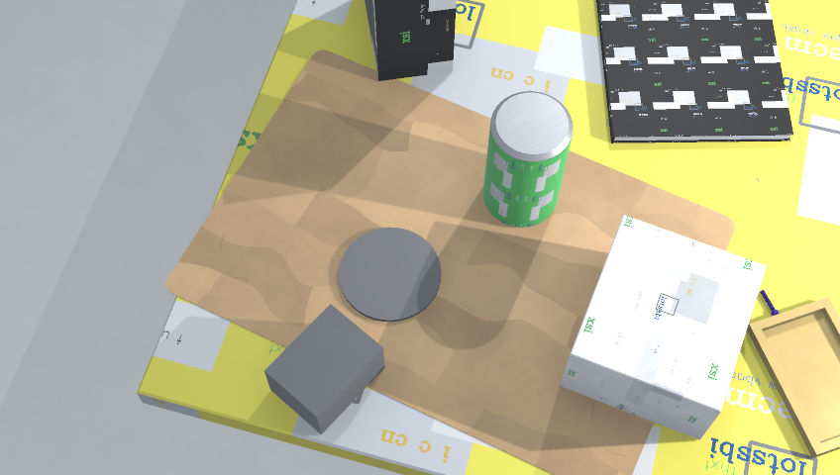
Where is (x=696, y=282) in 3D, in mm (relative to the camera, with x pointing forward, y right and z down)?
(919, 218, 36)

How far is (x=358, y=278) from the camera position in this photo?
3.267ft

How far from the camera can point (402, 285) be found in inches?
39.09

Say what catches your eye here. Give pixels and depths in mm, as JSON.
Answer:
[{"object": "can", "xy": [526, 157], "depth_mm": 916}, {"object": "coaster", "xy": [389, 274], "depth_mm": 997}]

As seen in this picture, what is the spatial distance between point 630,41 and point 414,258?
303 millimetres

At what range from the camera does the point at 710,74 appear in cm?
108.3

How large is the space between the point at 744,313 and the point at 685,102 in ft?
0.802

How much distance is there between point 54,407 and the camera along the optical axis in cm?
193.3

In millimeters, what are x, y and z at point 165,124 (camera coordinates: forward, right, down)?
(2181, -475, -212)

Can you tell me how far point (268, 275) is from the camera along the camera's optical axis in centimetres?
100.1

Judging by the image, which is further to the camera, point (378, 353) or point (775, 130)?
point (775, 130)

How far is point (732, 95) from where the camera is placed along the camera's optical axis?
42.24 inches

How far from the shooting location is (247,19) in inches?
90.19

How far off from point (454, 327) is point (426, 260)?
0.211 feet

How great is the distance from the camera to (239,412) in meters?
0.947

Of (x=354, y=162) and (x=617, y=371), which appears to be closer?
(x=617, y=371)

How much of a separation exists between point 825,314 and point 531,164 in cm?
28.7

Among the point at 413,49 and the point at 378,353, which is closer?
the point at 378,353
